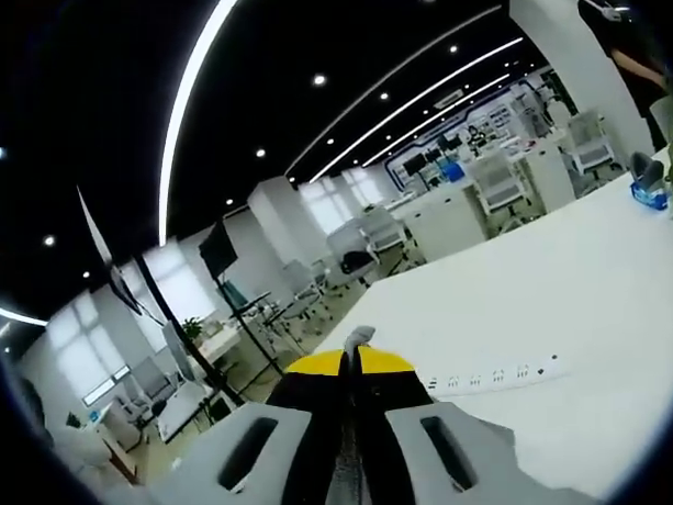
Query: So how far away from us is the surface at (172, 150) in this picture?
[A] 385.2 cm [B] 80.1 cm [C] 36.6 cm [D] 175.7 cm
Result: [D]
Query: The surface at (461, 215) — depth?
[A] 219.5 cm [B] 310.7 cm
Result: [A]
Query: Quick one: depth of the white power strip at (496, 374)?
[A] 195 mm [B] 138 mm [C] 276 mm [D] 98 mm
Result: [C]
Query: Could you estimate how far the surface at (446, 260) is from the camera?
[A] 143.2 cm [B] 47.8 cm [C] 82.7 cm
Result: [C]
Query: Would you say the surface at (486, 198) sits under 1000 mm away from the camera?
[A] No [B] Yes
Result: [A]
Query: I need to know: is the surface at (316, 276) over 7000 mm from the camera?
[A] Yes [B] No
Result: [B]
